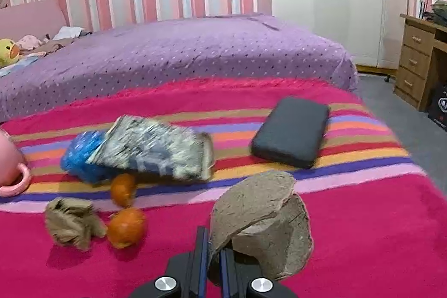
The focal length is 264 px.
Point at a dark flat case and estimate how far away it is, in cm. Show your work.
Location: (291, 137)
Endpoints: (262, 123), (323, 140)
Size in the image = sqrt((323 - 262)^2 + (140 - 123)^2) = 63 px
Physical size ≈ 8.0 cm
Distance = focal length * physical size / size in the image = 264 * 8.0 / 63 = 33.5 cm
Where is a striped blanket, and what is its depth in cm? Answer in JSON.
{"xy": [361, 239], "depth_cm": 19.9}
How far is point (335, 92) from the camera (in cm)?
42.9
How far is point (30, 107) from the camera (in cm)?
95.1
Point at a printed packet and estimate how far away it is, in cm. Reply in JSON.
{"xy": [153, 152], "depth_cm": 26.5}
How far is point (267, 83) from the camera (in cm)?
45.6
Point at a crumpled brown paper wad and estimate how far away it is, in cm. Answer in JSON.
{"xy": [72, 224], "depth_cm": 19.7}
